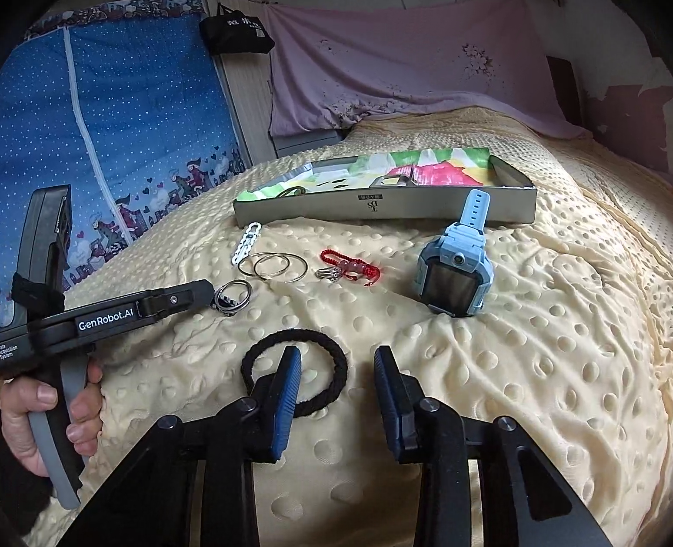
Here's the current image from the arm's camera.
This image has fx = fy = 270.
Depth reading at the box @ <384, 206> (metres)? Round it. It's about 0.24 m away.
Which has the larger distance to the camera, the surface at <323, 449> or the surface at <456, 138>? Probably the surface at <456, 138>.
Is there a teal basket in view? No
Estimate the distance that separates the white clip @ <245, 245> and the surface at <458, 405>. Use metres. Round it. I'd say 0.22 m.
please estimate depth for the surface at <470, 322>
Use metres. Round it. 0.13 m.
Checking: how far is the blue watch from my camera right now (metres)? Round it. The camera is 0.13 m from the blue watch.
